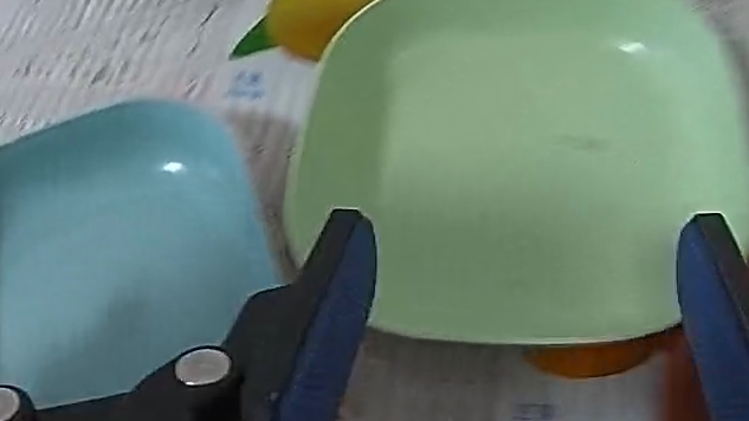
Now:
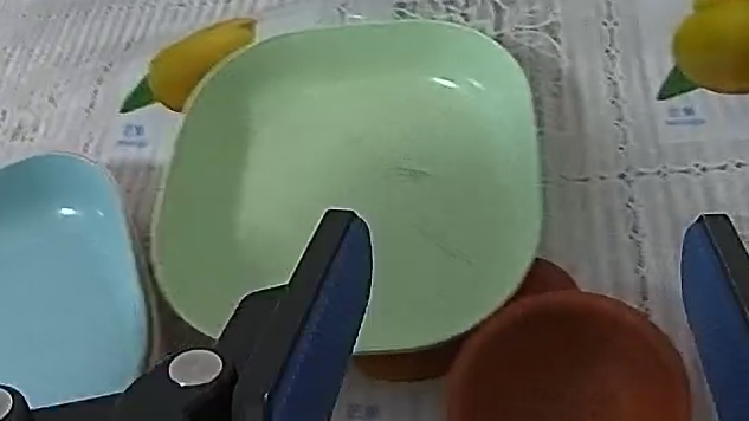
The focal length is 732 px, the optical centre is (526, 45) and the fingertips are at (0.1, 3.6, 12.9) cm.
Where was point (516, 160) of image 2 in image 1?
[710, 133]
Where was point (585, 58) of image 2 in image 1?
out of view
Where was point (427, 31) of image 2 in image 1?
out of view
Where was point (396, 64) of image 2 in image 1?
[566, 22]
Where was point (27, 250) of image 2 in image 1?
[118, 206]
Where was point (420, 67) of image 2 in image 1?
[594, 28]
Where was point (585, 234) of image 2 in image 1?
out of view
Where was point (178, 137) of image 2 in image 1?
[315, 89]
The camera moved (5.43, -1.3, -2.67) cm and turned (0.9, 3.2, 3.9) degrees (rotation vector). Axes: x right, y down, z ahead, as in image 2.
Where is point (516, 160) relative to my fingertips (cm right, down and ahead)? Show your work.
Match in image 1: (710, 133)
Lens distortion: small
With the camera's turn undone = (710, 133) rotated by (-0.9, -3.2, -3.9) degrees = (673, 132)
Disparity in x = 673 - 516 = 157 px
Pixels from centre = 673 - 526 = 147 px
Depth = (focal length · move right - pixels from centre · move ahead) / disparity = (732 · 5.43 - 147 · (-2.67)) / 157 = (3974.76 - (-392.49)) / 157 = 4367.25 / 157 = 27.8 cm
Right of the camera = (x - centre x) · depth / focal length = (516 - 526) · 27.8 / 732 = -0.4 cm
Down from the camera = (y - centre y) · depth / focal length = (160 - 45) · 27.8 / 732 = 4.4 cm
Offset = (right, down, depth) - fingertips = (-0.4, 4.4, 27.8) - (0.1, 3.6, 12.9) = (-0.5, 0.8, 14.9) cm
If I closed now, would that point be between the fingertips? no
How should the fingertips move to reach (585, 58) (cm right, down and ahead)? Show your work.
Match in image 1: out of view, so can't triangulate
Estimated depth ≈ 32.0 cm
Right of the camera = (x - centre x) · depth / focal length = (585 - 526) · 32.0 / 732 = 2.6 cm
Down from the camera = (y - centre y) · depth / focal length = (58 - 45) · 32.0 / 732 = 0.6 cm
Offset = (right, down, depth) - fingertips = (2.6, 0.6, 32.0) - (0.1, 3.6, 12.9) = (2.5, -3.0, 19.1) cm
If I closed now, would that point be between the fingertips? no
